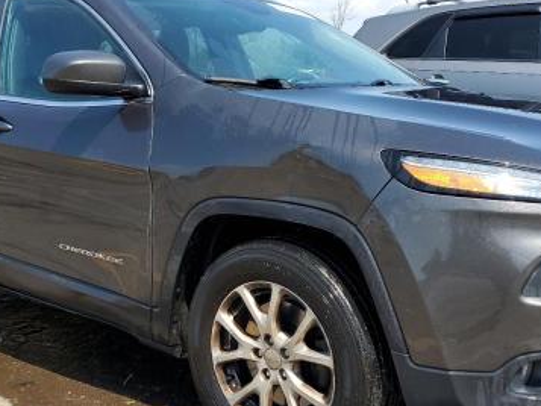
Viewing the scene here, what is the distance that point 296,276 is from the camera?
2.50 meters

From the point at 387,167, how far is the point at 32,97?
1.78 metres

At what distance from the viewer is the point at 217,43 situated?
328 centimetres

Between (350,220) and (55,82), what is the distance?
1.25 meters

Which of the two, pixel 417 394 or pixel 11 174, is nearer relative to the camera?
pixel 417 394

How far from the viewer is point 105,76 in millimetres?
2867

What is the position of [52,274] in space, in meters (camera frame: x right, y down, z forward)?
(-0.91, 0.30, 3.30)

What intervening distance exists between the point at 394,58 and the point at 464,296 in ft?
17.2

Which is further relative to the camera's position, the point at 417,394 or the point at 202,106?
the point at 202,106

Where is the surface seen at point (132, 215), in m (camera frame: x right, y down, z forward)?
(-0.51, 0.05, 2.95)

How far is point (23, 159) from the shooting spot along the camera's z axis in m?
3.32

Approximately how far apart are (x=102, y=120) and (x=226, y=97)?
1.92ft

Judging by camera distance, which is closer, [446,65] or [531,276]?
[531,276]

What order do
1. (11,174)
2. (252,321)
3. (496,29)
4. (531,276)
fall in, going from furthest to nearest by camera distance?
1. (496,29)
2. (11,174)
3. (252,321)
4. (531,276)

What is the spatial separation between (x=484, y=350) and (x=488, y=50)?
16.0ft

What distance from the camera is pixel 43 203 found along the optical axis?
10.7ft

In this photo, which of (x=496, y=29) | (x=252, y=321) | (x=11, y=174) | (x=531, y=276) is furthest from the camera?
(x=496, y=29)

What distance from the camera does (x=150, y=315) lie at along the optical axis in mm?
2962

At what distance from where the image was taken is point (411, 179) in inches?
89.9

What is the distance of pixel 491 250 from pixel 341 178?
499 millimetres

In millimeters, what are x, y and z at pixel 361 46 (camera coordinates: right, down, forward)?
(454, -782, 3970)

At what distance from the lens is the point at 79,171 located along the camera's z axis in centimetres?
310

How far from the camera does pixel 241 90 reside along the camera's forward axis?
2811 millimetres
